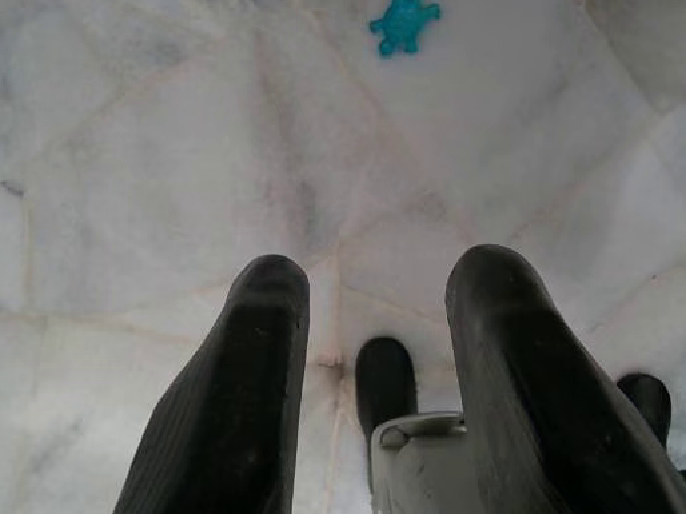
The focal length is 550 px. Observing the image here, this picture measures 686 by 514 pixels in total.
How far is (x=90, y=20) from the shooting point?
66.5cm

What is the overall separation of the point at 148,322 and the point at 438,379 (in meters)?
0.356

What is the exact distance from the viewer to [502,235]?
0.646 meters

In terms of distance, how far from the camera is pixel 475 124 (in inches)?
25.66

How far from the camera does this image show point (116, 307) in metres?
0.652

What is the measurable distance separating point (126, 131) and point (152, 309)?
0.732 feet

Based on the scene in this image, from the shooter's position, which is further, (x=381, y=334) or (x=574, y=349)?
(x=381, y=334)

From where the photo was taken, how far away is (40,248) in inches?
25.82

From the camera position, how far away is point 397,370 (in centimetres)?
61.4

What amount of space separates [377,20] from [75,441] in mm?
630

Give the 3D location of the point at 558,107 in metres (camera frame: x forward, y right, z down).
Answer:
(0.653, 0.268, -0.185)

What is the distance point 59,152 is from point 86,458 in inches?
14.75

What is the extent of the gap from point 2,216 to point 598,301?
739mm

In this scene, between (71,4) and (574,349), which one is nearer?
(574,349)

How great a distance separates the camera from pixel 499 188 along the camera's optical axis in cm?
64.8

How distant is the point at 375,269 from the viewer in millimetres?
647

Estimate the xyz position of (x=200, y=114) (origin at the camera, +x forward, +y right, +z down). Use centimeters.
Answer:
(65.7, -17.5, -17.7)

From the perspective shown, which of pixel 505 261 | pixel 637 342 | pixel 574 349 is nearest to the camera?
pixel 574 349

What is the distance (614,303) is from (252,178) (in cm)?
46.4

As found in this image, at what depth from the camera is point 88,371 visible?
2.128 feet

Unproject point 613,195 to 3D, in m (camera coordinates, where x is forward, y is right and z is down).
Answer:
(0.648, 0.332, -0.075)

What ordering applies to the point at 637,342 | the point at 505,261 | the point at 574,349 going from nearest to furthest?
the point at 574,349
the point at 505,261
the point at 637,342
